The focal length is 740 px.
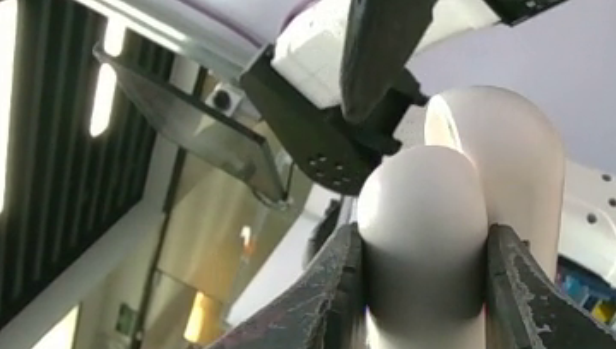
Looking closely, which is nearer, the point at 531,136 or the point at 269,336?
the point at 269,336

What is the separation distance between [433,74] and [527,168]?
0.719 m

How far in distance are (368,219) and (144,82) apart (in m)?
0.756

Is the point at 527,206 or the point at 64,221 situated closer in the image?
the point at 527,206

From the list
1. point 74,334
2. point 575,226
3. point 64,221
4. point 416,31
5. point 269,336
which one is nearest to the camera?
point 269,336

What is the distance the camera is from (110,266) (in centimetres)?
464.2

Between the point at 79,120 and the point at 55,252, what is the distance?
915 millimetres

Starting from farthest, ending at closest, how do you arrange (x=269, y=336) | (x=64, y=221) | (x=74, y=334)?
(x=74, y=334), (x=64, y=221), (x=269, y=336)

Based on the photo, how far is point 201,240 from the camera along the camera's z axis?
4540 mm

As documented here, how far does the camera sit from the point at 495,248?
124 mm

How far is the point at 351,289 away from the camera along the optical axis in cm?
11.1

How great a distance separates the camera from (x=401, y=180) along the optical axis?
12.8cm

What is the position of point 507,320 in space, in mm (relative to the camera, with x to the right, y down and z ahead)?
(27, 20, 98)

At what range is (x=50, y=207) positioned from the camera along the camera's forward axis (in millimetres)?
4236

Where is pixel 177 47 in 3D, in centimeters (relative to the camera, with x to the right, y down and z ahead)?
(-15.5, -15.7, 94.8)

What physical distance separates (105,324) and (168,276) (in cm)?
50.8

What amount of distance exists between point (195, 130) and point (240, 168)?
3.53 inches

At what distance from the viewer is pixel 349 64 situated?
0.178 m

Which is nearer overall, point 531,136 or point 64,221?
point 531,136

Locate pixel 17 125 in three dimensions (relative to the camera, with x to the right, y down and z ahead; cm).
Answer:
(-126.6, -22.5, 359.9)

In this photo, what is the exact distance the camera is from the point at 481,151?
13.4 cm

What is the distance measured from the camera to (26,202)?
4.004 metres

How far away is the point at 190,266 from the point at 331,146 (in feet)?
13.703
